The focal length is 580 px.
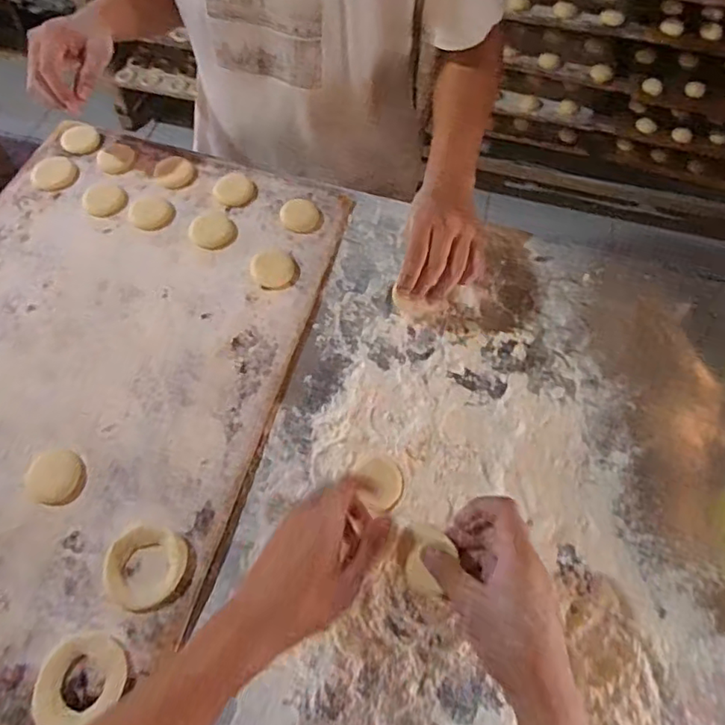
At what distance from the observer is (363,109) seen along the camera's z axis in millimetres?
717

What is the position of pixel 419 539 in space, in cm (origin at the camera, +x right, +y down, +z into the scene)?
(4.5, 13.4, 50.4)

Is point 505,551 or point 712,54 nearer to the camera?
point 505,551

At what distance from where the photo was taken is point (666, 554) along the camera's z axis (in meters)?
0.594

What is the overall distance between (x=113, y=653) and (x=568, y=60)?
1.501m

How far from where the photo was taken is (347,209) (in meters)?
0.719

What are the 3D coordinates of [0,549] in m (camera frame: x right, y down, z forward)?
(-0.324, 0.159, 0.552)

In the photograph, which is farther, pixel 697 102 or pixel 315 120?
pixel 697 102

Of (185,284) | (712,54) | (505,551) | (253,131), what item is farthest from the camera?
(712,54)

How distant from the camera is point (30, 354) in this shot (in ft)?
2.018

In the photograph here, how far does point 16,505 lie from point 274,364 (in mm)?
269

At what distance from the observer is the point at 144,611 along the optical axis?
21.26 inches

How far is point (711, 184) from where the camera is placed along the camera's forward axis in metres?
1.619

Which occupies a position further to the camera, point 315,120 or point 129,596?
point 315,120

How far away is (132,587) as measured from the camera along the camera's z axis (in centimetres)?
54.6

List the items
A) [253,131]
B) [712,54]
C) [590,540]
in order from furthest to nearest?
[712,54]
[253,131]
[590,540]

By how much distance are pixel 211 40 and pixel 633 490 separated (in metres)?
0.701

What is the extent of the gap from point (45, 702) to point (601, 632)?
45.6 centimetres

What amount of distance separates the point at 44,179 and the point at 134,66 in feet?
4.145

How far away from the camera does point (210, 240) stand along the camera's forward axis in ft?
2.265

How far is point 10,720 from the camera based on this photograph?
0.509 m

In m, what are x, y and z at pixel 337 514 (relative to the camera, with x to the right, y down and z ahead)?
(-0.021, 0.109, 0.475)

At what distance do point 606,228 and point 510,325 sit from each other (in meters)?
1.322
